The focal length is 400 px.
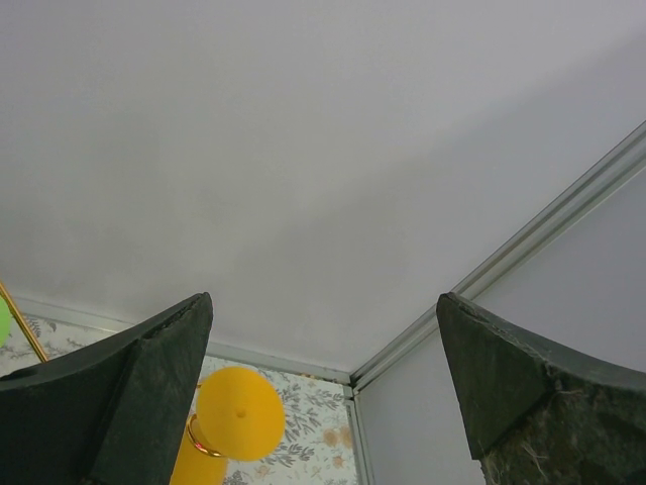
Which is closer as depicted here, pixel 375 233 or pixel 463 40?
pixel 463 40

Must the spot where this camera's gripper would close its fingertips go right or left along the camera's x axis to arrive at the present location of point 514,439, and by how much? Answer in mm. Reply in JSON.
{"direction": "right", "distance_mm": 43}

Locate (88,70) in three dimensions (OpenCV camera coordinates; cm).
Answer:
(-22.2, -16.5, 36.5)

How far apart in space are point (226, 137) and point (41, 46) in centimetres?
17.6

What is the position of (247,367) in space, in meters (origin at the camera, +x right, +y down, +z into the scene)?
(-0.135, 0.205, 0.674)

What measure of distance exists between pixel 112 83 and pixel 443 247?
0.465m

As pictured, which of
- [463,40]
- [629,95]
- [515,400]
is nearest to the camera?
[515,400]

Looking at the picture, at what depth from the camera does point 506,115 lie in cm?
45.5

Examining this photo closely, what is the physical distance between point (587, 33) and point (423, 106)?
0.179m

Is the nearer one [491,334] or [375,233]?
[491,334]

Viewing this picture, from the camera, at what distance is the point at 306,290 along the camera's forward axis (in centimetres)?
62.0

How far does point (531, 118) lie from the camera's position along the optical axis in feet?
1.517

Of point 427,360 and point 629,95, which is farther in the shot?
point 427,360

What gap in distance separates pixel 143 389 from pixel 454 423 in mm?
612

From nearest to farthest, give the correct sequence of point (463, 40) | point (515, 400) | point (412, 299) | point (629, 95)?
1. point (515, 400)
2. point (463, 40)
3. point (629, 95)
4. point (412, 299)

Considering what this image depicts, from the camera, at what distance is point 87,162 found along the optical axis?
42.7 cm

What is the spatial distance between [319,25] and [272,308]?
0.420 meters

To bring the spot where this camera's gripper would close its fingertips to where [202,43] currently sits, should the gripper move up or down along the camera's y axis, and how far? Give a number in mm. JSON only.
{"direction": "up", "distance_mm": 206}

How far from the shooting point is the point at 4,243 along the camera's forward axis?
48.7cm

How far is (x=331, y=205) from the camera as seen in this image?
20.11 inches

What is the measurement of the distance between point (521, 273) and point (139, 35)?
1.856 ft

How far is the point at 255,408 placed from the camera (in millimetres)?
312

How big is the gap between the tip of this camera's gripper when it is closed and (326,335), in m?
0.583

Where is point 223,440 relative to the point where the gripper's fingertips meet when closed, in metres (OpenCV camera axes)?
(-0.073, 0.119, 0.130)

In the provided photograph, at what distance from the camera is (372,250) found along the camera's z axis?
1.894 feet

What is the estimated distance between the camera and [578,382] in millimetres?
65

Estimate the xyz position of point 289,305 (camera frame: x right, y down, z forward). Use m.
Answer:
(-0.060, 0.095, 0.641)
